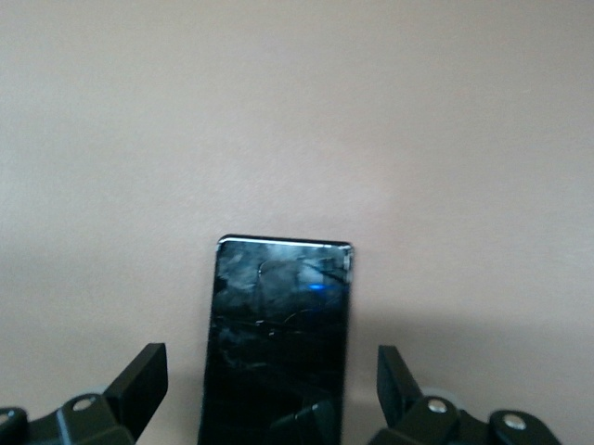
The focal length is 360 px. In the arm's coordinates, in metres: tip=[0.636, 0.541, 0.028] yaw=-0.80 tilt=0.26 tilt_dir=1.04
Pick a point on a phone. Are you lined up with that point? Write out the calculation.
Phone: pixel (279, 310)
Spot straight below the gripper: (282, 343)
Offset right in the picture ≈ -0.002 m
Offset up in the picture ≈ 0.017 m
Picture right, in the arm's axes = (cos(yaw), sin(yaw)) = (cos(-0.80), sin(-0.80)) = (0.697, -0.717)
Picture up, in the arm's axes = (-sin(yaw), cos(yaw)) = (0.717, 0.697)
Move = offset right × picture right + offset up × picture up = -0.002 × (0.697, -0.717) + 0.017 × (0.717, 0.697) = (0.011, 0.013) m
Goal = tip + move = (0.636, 0.541) + (0.011, 0.013) = (0.647, 0.554) m
Distance to move = √(0.011² + 0.013²) = 0.017 m
Lined up (within 0.02 m)? 0.017 < 0.02, so yes
